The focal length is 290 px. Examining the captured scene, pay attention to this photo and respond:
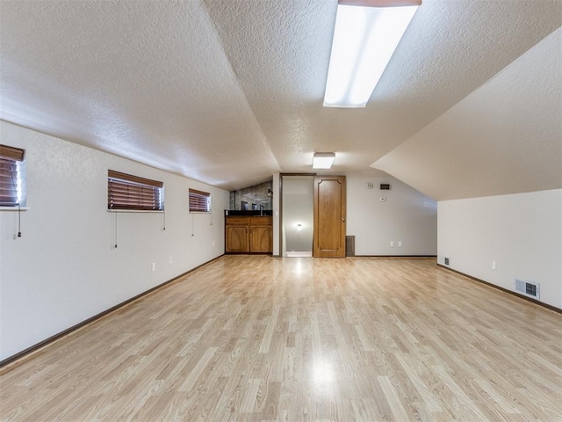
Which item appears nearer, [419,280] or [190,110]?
[190,110]

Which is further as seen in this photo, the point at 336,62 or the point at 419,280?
the point at 419,280

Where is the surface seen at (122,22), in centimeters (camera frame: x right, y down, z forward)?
(-74, -87, 137)

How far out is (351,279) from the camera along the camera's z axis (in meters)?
5.08

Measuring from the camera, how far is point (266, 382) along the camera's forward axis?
6.36ft

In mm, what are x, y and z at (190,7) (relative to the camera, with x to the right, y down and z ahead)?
(-422, -953, 1381)

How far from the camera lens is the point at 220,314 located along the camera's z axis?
3.26 m

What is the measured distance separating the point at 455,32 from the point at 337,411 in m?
2.21

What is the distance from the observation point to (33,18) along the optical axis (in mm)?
1248

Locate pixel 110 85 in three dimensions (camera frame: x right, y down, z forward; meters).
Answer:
(-1.08, -0.79, 1.87)

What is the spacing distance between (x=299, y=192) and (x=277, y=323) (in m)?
6.38

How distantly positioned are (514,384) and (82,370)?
2917 mm

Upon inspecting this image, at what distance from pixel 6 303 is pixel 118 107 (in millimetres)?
1638

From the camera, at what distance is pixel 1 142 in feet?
6.97

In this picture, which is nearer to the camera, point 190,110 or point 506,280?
point 190,110

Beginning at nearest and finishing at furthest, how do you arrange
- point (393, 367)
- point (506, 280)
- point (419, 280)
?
point (393, 367) < point (506, 280) < point (419, 280)

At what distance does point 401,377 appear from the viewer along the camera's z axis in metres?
1.99

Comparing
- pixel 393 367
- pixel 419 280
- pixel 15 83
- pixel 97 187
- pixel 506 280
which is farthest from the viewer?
pixel 419 280

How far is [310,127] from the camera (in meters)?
3.40

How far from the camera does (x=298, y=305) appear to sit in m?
3.58

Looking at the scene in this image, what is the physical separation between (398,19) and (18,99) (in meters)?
2.26

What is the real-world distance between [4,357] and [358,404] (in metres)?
2.48

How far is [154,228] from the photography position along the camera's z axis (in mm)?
4332
